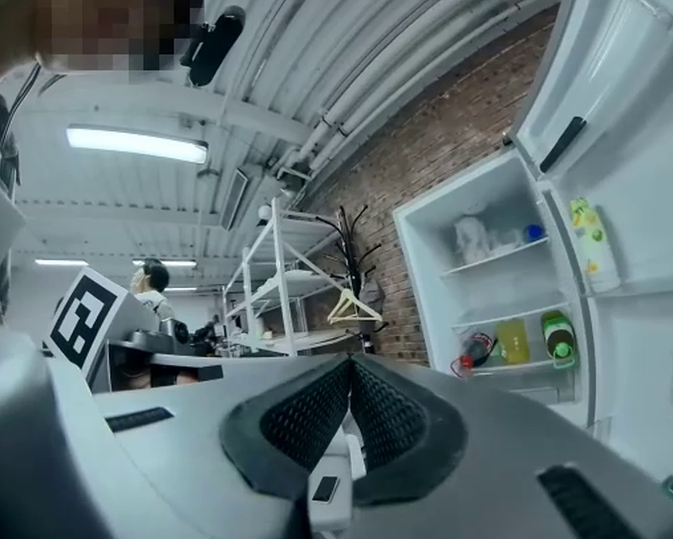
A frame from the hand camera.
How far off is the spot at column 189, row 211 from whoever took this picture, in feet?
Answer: 9 ft
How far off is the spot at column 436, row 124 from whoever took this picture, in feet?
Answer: 3 ft
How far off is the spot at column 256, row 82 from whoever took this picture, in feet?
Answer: 4 ft
